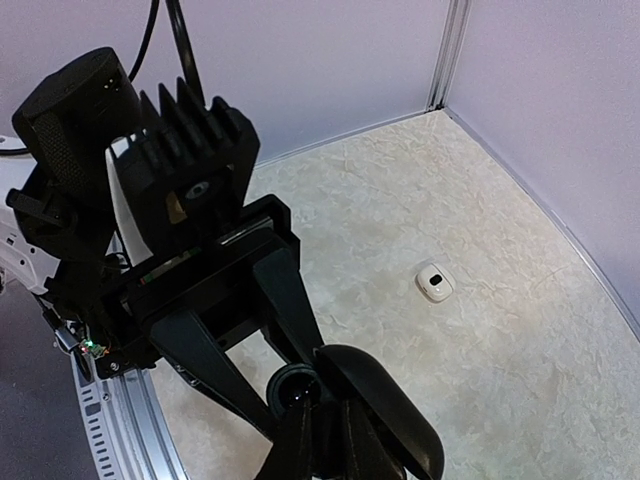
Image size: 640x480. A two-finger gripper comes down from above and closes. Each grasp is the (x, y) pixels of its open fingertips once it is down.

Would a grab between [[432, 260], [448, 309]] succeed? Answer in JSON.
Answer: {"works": true}

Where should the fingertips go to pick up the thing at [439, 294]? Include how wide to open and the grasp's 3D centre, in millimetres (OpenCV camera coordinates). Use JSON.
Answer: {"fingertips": [[413, 269], [457, 298]], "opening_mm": 76, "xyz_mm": [163, 65, 465]}

